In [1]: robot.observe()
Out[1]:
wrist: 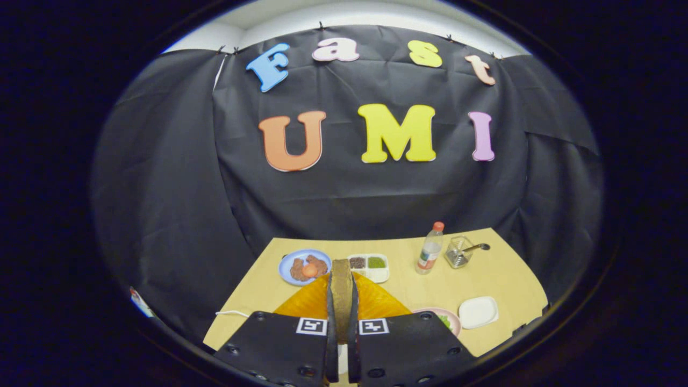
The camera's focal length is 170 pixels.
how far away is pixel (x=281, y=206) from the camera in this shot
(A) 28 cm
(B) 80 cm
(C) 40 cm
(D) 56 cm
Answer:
B
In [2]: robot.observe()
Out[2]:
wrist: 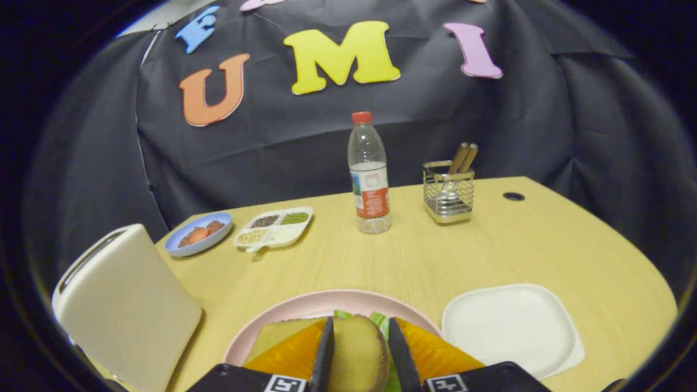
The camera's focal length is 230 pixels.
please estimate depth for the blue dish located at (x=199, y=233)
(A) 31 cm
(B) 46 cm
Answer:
B
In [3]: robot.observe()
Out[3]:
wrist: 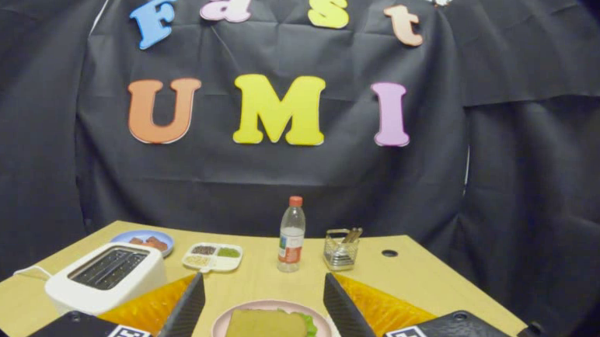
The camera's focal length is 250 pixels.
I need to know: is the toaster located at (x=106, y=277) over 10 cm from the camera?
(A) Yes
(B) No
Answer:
A
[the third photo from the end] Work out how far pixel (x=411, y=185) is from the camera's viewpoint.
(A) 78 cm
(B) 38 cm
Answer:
A
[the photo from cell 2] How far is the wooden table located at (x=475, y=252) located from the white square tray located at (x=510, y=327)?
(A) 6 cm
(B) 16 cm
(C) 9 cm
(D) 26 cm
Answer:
B
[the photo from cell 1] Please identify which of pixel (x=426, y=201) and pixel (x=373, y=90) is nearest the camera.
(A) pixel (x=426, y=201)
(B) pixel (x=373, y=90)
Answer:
B
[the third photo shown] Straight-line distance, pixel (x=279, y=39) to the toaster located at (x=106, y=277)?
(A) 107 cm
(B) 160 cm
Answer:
A
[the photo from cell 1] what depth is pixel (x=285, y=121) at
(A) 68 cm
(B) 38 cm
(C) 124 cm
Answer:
A
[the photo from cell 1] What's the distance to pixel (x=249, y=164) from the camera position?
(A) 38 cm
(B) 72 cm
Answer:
B
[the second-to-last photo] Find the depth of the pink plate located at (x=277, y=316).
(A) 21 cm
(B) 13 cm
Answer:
A
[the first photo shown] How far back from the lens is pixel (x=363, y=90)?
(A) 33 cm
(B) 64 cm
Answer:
B
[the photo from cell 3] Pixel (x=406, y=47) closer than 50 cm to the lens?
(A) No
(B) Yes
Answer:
A
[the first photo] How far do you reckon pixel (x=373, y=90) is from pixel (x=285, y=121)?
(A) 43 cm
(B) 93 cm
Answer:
A
